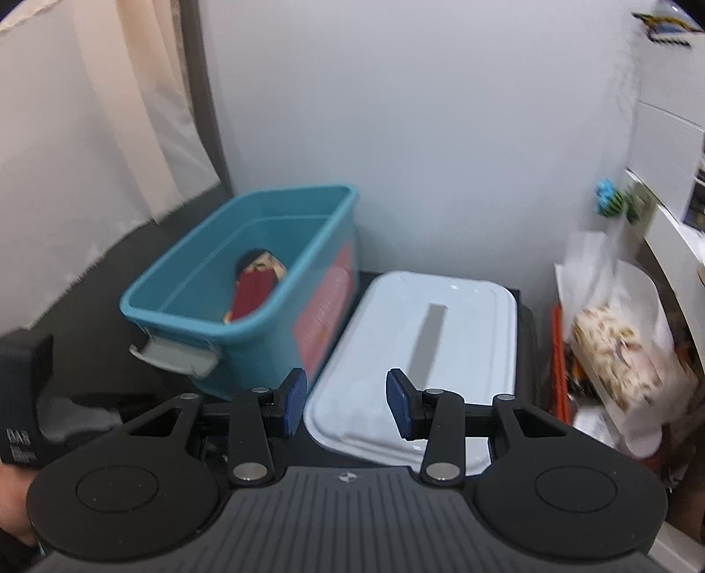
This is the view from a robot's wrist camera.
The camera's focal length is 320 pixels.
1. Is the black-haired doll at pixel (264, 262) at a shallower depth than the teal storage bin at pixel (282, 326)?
Nope
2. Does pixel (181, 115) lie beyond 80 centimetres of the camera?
Nope
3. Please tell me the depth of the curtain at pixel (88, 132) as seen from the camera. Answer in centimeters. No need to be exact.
25 centimetres
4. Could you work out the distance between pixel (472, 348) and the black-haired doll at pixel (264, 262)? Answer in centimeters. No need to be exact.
28 centimetres
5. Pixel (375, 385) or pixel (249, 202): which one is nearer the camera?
Pixel (375, 385)
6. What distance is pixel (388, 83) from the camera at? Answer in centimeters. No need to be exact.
35 centimetres
